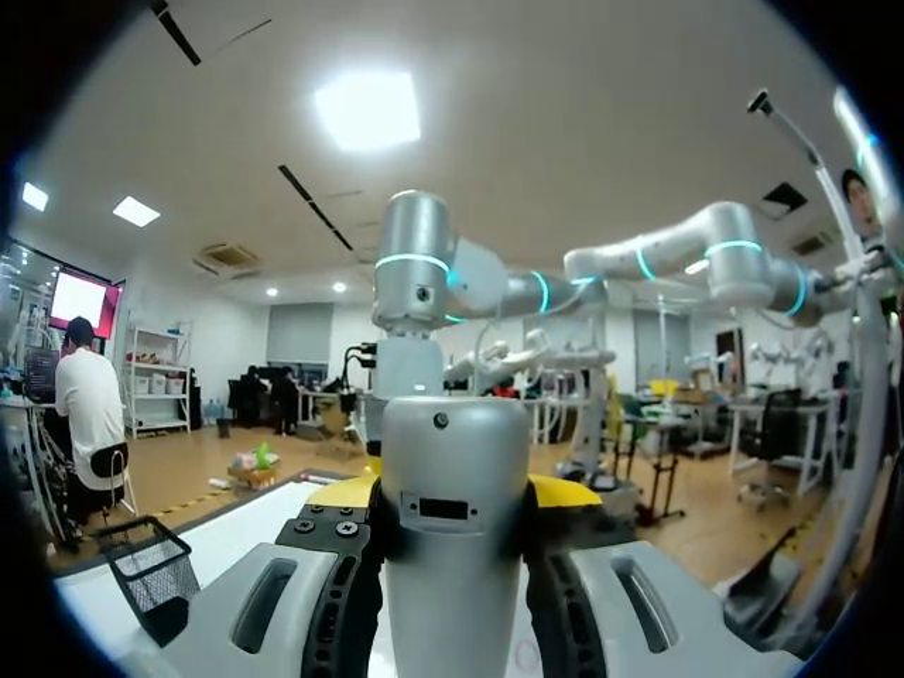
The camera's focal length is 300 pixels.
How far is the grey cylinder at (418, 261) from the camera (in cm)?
38.9
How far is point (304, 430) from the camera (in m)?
4.151
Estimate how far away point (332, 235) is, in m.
3.046
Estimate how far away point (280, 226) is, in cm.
267.7
